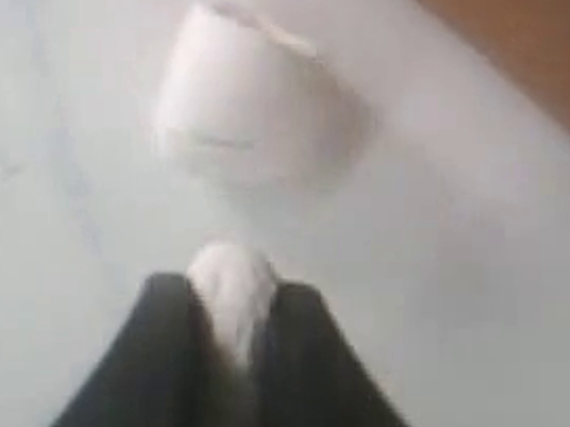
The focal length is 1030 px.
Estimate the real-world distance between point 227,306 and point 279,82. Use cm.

6.2

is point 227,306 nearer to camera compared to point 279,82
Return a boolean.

True

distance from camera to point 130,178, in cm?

18.3

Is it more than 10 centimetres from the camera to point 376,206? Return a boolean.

True

